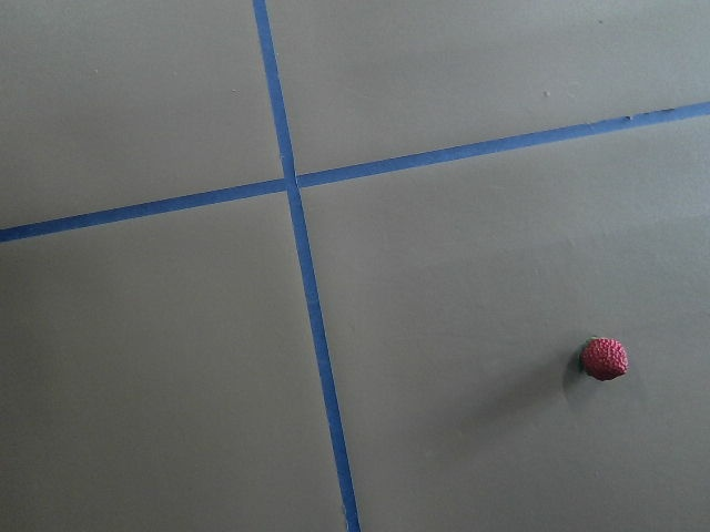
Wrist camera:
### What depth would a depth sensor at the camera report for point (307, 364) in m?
About 0.390 metres

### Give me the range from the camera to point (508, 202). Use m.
About 0.394 metres

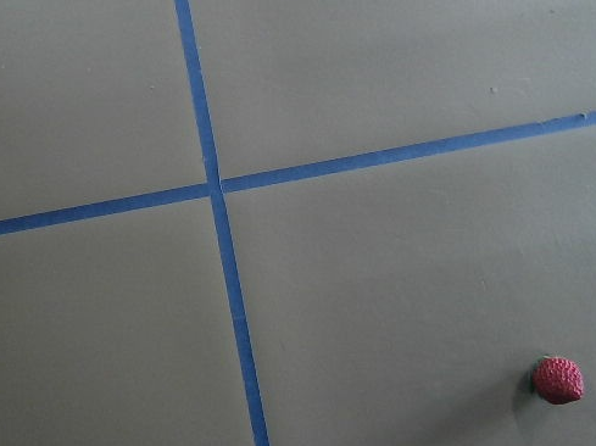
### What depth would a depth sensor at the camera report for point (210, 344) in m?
About 0.390 metres

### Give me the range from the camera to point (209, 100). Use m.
About 0.400 metres

